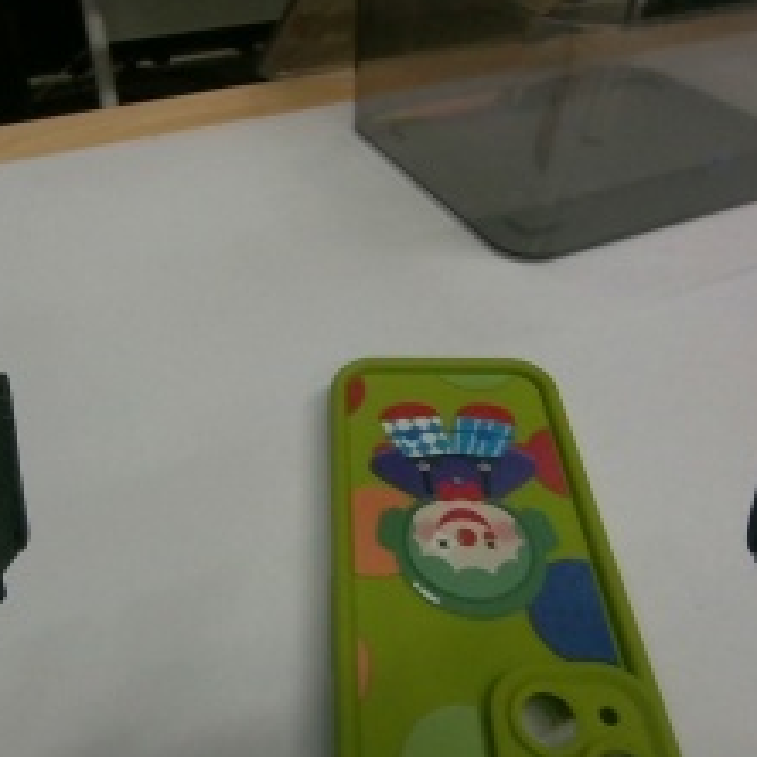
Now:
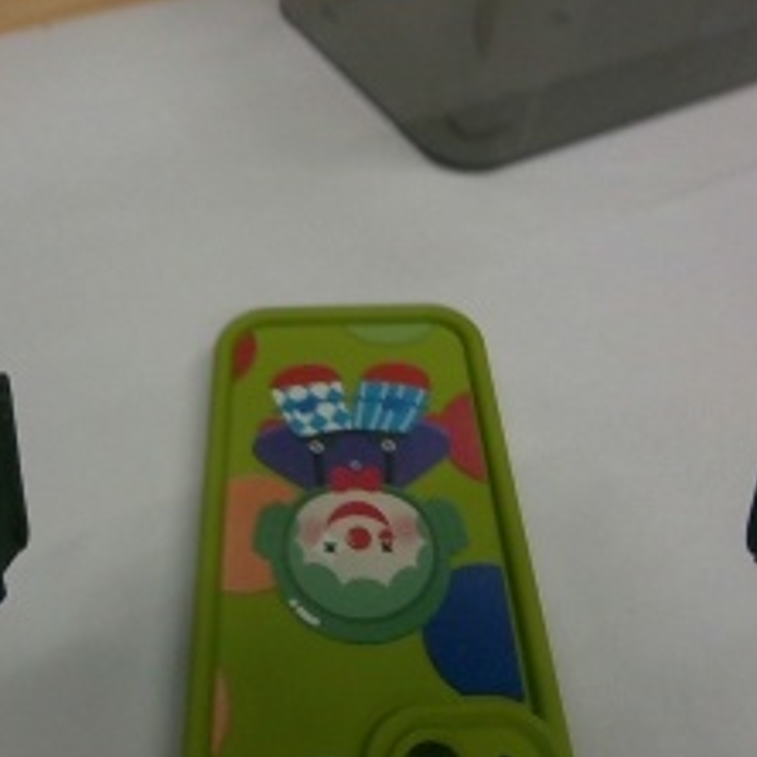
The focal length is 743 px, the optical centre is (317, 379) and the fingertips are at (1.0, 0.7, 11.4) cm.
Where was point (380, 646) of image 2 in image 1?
[492, 620]
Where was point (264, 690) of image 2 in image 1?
[396, 652]
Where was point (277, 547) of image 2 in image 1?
[398, 542]
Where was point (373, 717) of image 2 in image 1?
[491, 675]
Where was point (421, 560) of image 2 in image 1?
[520, 555]
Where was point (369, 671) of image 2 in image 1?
[484, 639]
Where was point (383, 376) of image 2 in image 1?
[474, 414]
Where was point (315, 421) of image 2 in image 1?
[420, 446]
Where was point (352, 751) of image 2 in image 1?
[477, 700]
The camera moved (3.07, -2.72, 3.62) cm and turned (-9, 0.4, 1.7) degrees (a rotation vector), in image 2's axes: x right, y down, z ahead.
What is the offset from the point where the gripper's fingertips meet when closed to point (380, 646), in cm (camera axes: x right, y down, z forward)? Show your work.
Match in image 1: (492, 620)
Lens distortion: small
With the camera's turn undone = (492, 620) rotated by (9, -0.4, -1.7) degrees = (485, 491)
Shift in y = 491 - 646 = -155 px
Pixels from centre = 491 - 379 = 112 px
Depth = (focal length * move down - pixels from centre * move ahead) / shift = (743 * (-2.72) - 112 * 3.62) / (-155) = (-2020.96 - 405.44) / (-155) = -2426.4 / (-155) = 15.7 cm
Right of the camera = (x - centre x) * depth / focal length = (380 - 317) * 15.7 / 743 = 1.3 cm
Down from the camera = (y - centre y) * depth / focal length = (646 - 379) * 15.7 / 743 = 5.6 cm
Offset = (right, down, depth) - fingertips = (1.3, 5.6, 15.7) - (1.0, 0.7, 11.4) = (0.3, 4.9, 4.3) cm
Between the fingers? no
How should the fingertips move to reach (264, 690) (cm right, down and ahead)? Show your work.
Match in image 1: (396, 652)
Lens distortion: small
With the camera's turn undone = (396, 652) rotated by (9, -0.4, -1.7) degrees = (393, 523)
Shift in y = 523 - 690 = -167 px
Pixels from centre = 523 - 379 = 144 px
Depth = (focal length * move down - pixels from centre * move ahead) / shift = (743 * (-2.72) - 144 * 3.62) / (-167) = (-2020.96 - 521.28) / (-167) = -2542.24 / (-167) = 15.2 cm
Right of the camera = (x - centre x) * depth / focal length = (264 - 317) * 15.2 / 743 = -1.1 cm
Down from the camera = (y - centre y) * depth / focal length = (690 - 379) * 15.2 / 743 = 6.4 cm
Offset = (right, down, depth) - fingertips = (-1.1, 6.4, 15.2) - (1.0, 0.7, 11.4) = (-2.1, 5.7, 3.8) cm
Between the fingers? no
